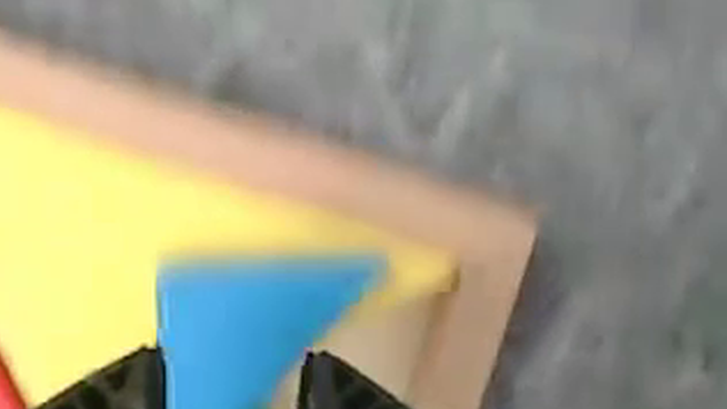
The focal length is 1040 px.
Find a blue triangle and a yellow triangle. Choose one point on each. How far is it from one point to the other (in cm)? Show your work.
Blue triangle: at (238, 320), depth ≈ 16.0 cm
Yellow triangle: at (58, 219), depth ≈ 15.9 cm
Offset in the image plane ≈ 3.2 cm
Depth offset = 16.0 − 15.9 = 0.1 cm
Total distance = √(offset in the image plane² + depth offset²) = √(3.2² + 0.1²) = 3.2 cm
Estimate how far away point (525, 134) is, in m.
0.168
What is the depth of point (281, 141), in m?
0.161
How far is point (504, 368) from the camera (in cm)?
17.1
